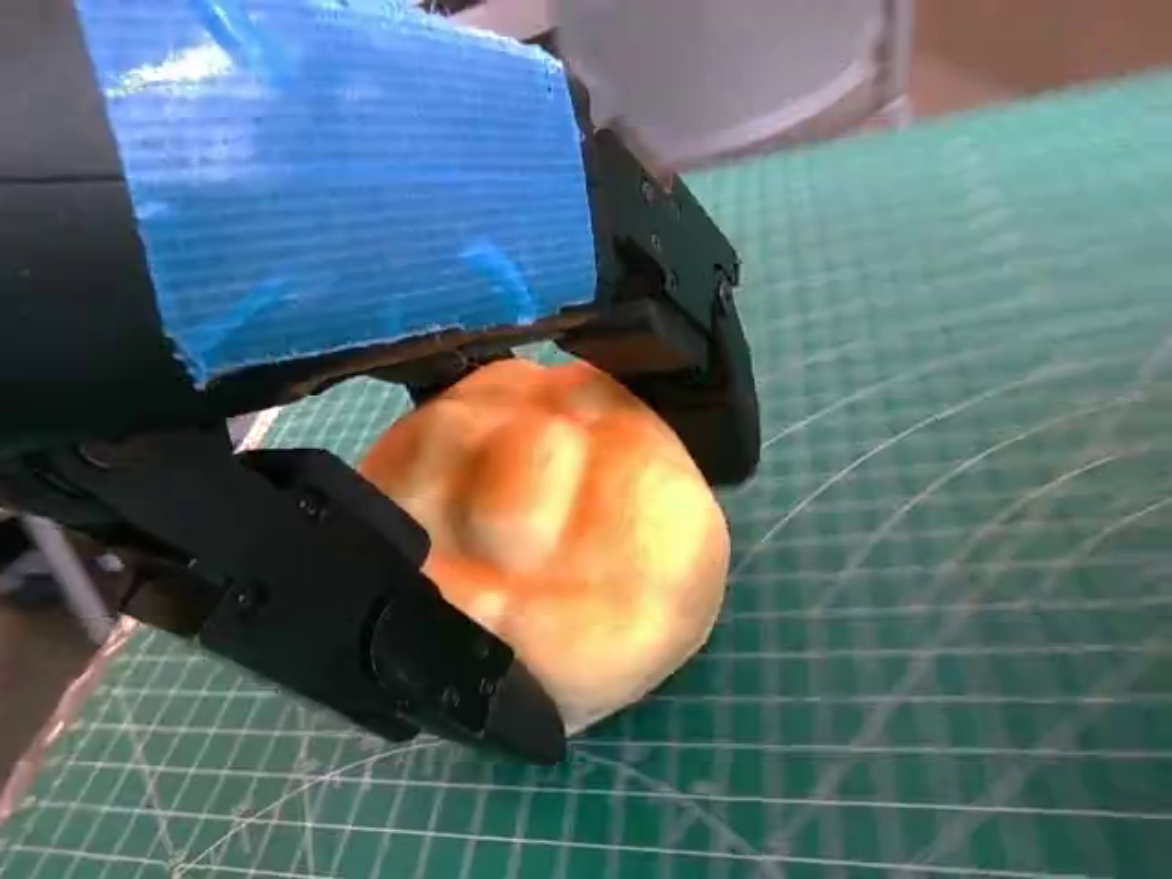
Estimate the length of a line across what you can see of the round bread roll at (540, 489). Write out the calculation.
Real span ≈ 7.0 cm
Edges: (457, 383), (678, 666)
Span in the image = sqrt((678 - 457)^2 + (666 - 383)^2) = 359 px
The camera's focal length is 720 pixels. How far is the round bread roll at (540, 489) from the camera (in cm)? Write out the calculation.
Distance = focal length * real span / span in the image = 720 * 7.0 / 359 = 14.0 cm
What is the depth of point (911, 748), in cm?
12.8
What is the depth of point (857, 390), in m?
0.20
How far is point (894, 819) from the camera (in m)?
0.12
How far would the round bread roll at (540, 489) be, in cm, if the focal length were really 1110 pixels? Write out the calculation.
Distance = focal length * real span / span in the image = 1110 * 7.0 / 359 = 21.6 cm
